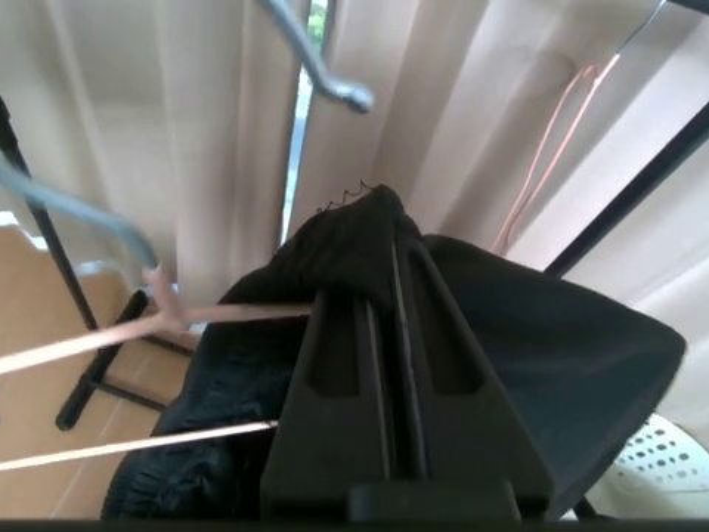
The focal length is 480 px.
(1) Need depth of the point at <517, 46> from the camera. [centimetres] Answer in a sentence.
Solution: Seen from the camera, the point at <517, 46> lies at a depth of 52.8 centimetres.
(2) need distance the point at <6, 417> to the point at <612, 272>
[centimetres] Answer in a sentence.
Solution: Between the point at <6, 417> and the point at <612, 272>, the distance is 135.7 centimetres.
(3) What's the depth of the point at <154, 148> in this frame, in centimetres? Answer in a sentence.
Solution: The point at <154, 148> lies at roughly 85.8 centimetres from the camera.
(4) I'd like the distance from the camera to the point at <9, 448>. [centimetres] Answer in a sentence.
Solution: The distance between the lens and the point at <9, 448> is 108.0 centimetres.
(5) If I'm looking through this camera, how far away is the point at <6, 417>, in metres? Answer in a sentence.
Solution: In camera coordinates, the point at <6, 417> has a depth of 1.112 metres.
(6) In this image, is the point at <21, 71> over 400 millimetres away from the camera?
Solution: Yep.
